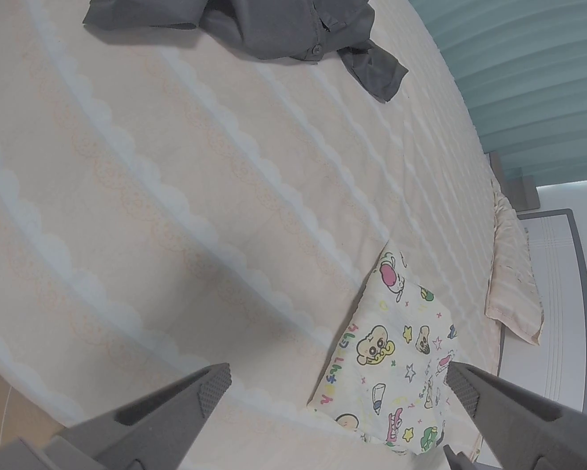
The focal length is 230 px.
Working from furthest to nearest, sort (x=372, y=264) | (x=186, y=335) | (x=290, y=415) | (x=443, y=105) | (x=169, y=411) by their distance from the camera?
(x=443, y=105)
(x=372, y=264)
(x=290, y=415)
(x=186, y=335)
(x=169, y=411)

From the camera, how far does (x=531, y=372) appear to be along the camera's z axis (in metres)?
0.52

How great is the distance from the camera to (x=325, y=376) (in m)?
0.19

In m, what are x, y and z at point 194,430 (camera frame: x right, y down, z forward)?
(-0.039, 0.068, 0.064)

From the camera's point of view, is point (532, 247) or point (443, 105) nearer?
point (443, 105)

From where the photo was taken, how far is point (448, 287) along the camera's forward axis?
394 mm

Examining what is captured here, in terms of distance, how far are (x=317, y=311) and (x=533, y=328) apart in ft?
3.53

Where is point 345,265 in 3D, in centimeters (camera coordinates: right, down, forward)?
(5.5, 3.2, 23.7)

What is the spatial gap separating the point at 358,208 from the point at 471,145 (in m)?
0.87

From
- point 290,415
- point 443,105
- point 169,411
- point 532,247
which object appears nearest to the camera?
point 169,411

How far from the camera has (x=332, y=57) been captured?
27.6 cm

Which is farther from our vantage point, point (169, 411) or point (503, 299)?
point (503, 299)

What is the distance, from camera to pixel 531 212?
3.182 ft

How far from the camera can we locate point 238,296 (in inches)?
6.66

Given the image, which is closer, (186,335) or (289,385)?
(186,335)

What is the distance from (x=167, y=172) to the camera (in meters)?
0.15

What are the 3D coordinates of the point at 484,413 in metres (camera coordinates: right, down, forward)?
(0.060, 0.058, 0.045)

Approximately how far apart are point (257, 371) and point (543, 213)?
1.72 m

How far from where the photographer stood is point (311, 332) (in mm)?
200

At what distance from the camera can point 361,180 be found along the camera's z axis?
0.887 ft

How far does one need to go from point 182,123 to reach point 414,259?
33.5 centimetres

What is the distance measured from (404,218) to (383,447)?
343mm

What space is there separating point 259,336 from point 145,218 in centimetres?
11.8
